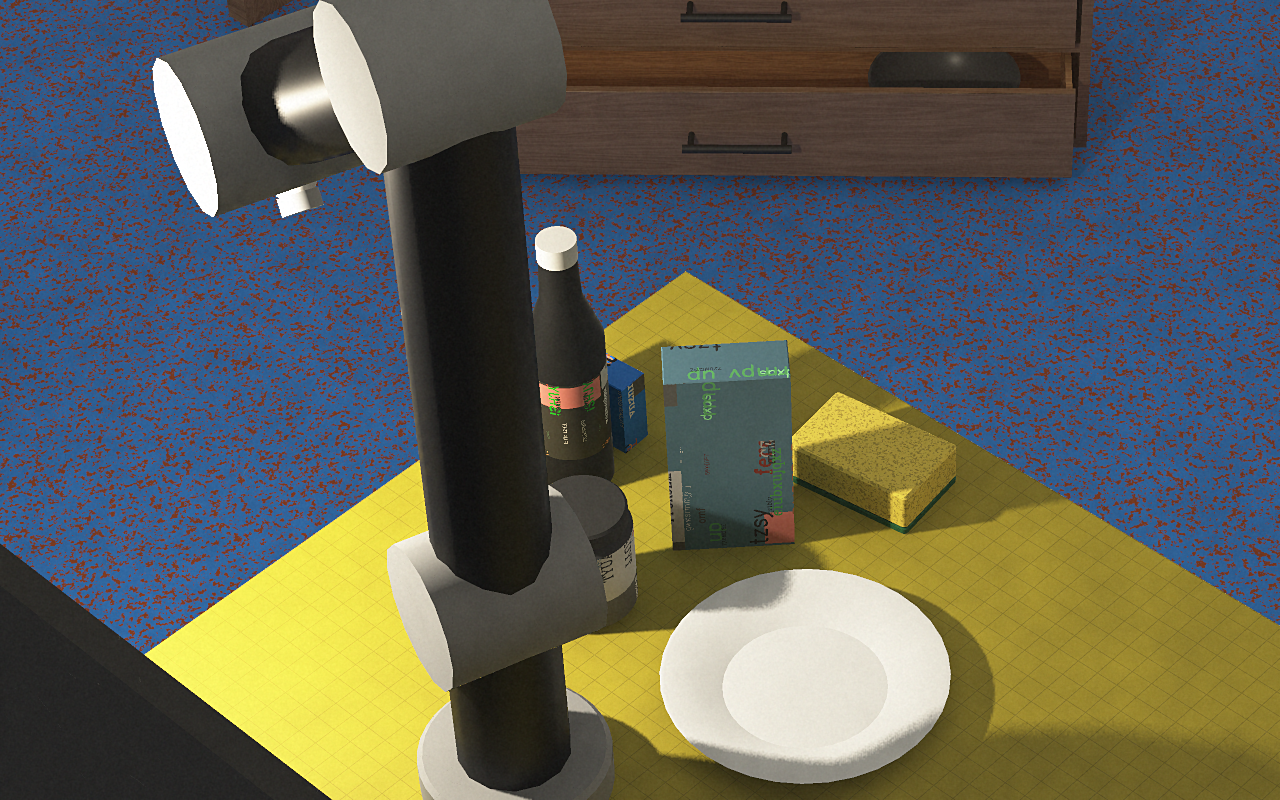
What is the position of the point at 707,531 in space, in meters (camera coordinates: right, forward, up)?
(0.050, 2.529, -0.097)

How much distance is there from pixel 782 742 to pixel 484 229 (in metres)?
0.555

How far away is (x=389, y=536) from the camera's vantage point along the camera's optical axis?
8.427 ft

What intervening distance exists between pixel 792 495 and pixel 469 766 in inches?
13.34

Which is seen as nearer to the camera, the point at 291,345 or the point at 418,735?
the point at 418,735

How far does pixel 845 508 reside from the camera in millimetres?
2567

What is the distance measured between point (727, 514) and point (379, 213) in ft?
6.173

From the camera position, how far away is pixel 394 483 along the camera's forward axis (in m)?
2.611

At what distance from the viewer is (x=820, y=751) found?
238.3 cm

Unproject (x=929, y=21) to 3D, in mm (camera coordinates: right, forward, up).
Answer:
(358, 4227, 468)

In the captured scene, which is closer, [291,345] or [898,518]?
[898,518]

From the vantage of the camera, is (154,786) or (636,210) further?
(636,210)

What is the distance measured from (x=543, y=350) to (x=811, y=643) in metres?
0.289

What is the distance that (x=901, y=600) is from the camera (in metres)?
2.470

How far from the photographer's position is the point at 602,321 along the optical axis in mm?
4157

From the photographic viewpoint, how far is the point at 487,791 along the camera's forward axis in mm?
2333

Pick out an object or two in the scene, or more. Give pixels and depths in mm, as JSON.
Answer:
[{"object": "plate", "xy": [805, 676], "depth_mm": 2438}, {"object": "box", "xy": [729, 444], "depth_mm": 2470}]

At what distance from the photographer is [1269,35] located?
177.64 inches
